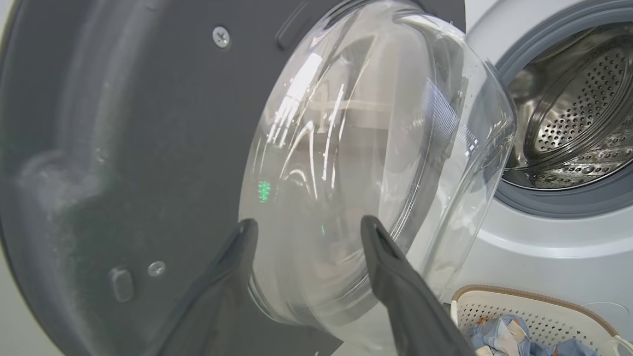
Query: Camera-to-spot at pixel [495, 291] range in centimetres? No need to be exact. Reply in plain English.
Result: Estimated at 50 centimeters.
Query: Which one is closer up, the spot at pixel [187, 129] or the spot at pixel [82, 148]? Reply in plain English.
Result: The spot at pixel [82, 148].
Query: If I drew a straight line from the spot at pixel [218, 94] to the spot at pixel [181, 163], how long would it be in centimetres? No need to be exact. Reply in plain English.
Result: roughly 3 centimeters
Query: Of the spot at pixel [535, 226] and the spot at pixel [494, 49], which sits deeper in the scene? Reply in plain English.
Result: The spot at pixel [535, 226].
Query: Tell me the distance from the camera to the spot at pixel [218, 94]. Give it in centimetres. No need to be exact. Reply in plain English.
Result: Somewhere near 11 centimeters.
